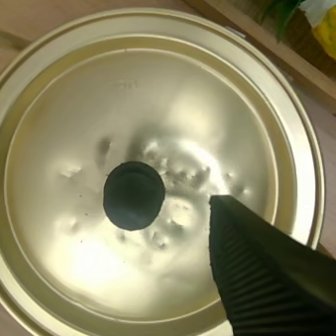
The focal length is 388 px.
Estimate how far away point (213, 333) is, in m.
0.179
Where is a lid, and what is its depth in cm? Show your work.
Position in the image: (217, 135)
Opposite edges: (22, 326), (251, 45)
Size in pixels = √((251 - 22)² + (326 - 45)²) = 362 px
True size ≈ 16.9 cm
Depth = focal length · true size / size in pixels = 388 · 16.9 / 362 = 18.1 cm
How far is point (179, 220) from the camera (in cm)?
18.1
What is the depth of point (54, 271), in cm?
18.8
